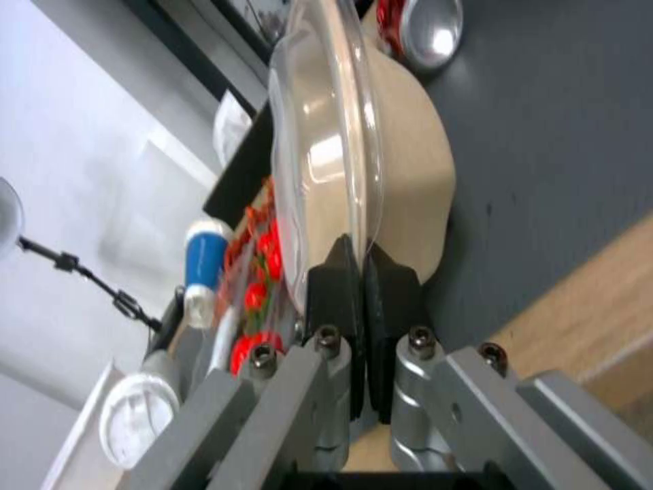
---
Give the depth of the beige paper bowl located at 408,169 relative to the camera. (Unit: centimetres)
15.2
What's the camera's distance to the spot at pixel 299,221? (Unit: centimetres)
18.5
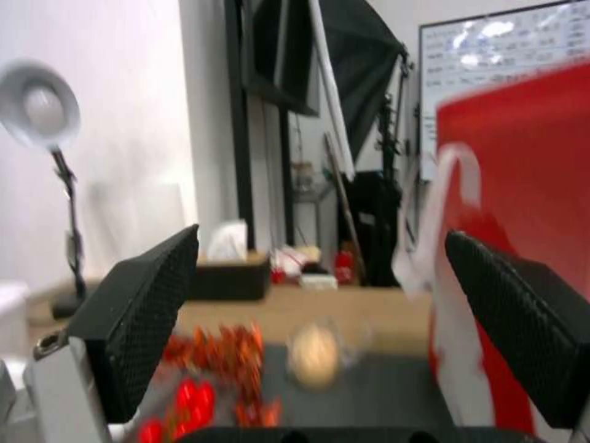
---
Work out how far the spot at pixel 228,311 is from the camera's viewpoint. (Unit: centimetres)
71.0
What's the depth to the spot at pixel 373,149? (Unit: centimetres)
271.5
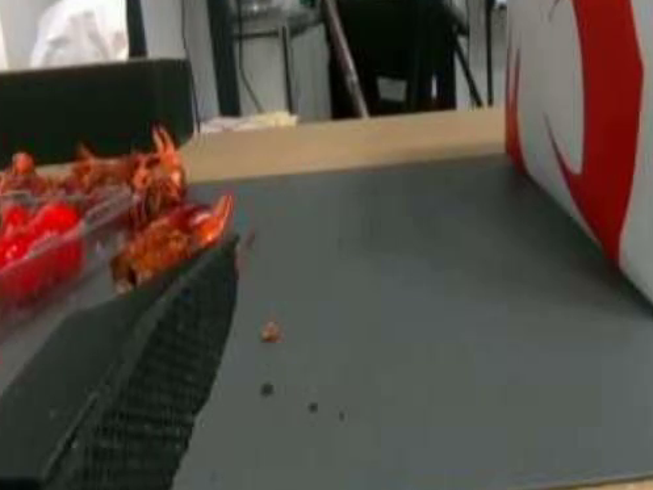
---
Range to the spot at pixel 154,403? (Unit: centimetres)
9.8
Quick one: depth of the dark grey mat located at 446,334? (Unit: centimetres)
29.0
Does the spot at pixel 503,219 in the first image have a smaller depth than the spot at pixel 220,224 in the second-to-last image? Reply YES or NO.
YES
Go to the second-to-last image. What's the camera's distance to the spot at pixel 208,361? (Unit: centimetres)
48.7
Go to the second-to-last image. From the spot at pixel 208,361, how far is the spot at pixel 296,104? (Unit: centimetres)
91.0
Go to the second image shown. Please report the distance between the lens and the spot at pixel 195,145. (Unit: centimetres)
87.4
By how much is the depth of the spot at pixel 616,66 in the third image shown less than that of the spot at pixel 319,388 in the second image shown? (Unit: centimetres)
16.1
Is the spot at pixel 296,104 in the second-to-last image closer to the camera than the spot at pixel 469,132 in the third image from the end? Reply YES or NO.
NO
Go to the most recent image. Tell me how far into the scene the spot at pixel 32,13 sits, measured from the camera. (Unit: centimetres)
93.5
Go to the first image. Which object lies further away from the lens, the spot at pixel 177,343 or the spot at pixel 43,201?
spot at pixel 43,201
